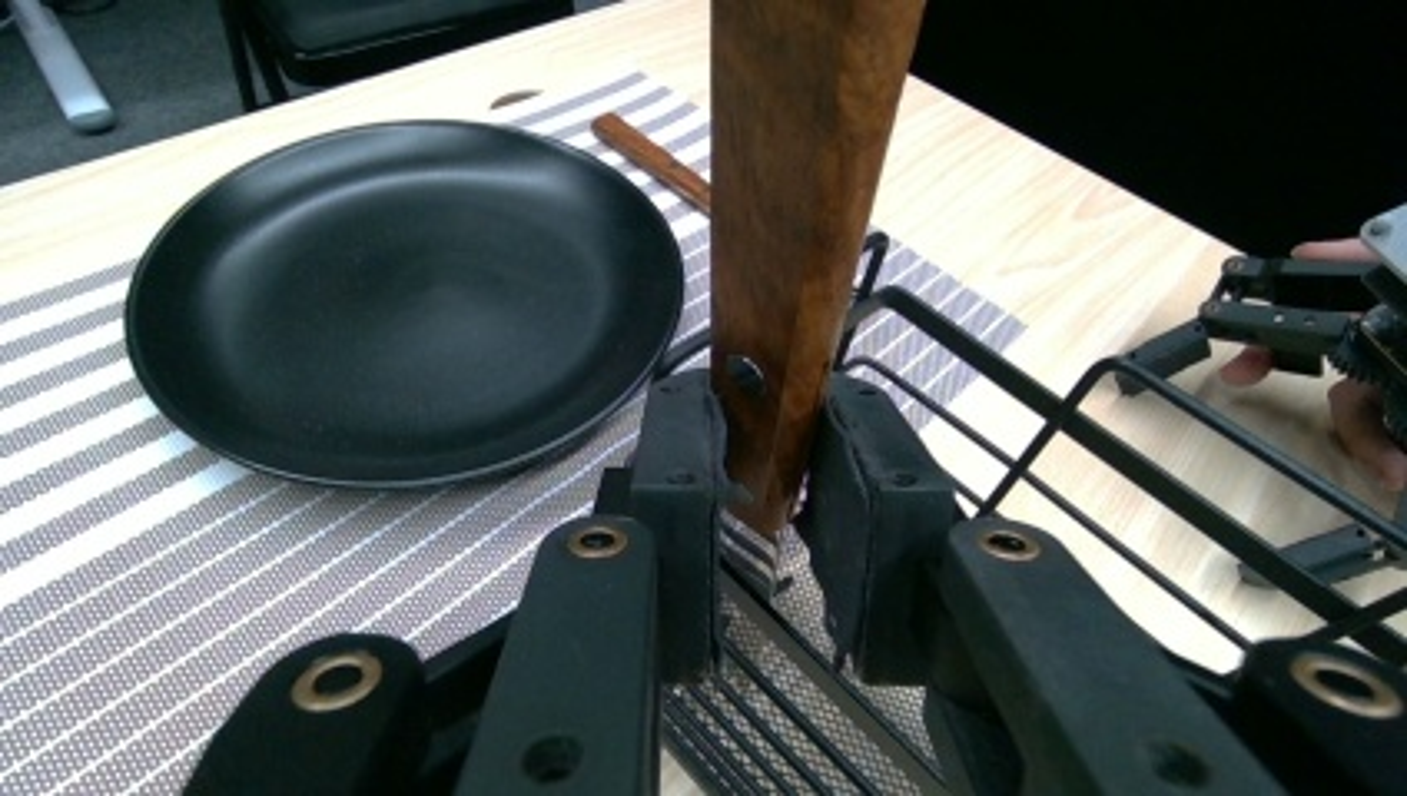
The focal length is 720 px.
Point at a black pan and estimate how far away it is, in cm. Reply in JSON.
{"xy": [406, 293], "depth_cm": 30.8}
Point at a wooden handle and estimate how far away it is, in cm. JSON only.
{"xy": [612, 127], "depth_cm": 40.0}
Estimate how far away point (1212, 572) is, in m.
0.278
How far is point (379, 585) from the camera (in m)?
0.236
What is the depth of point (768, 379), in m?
0.089
